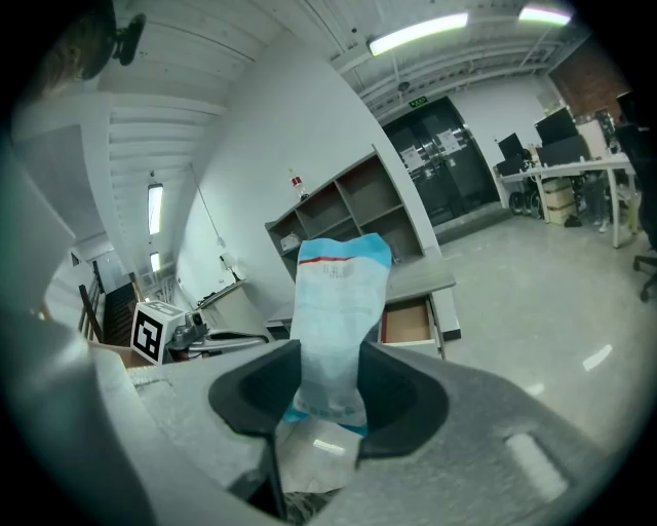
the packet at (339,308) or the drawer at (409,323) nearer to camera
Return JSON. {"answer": "packet"}
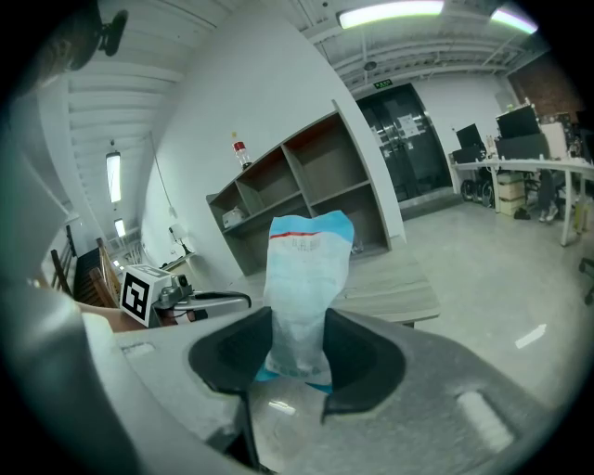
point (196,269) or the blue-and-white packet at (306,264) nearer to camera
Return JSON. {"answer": "blue-and-white packet at (306,264)"}
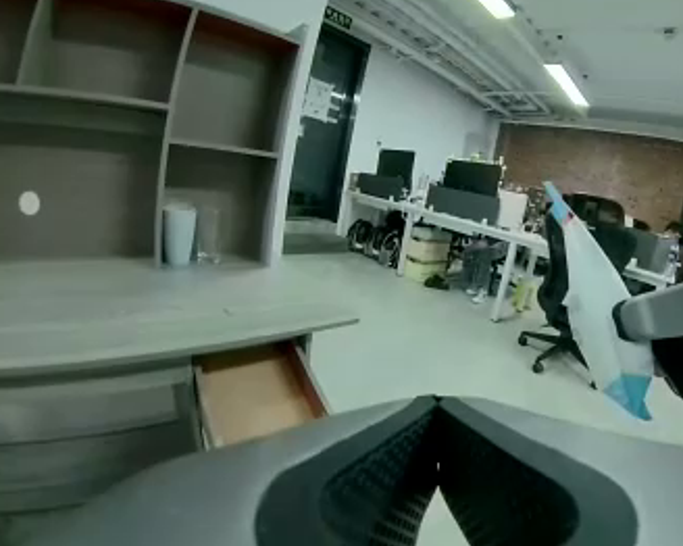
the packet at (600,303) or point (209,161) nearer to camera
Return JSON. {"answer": "packet at (600,303)"}
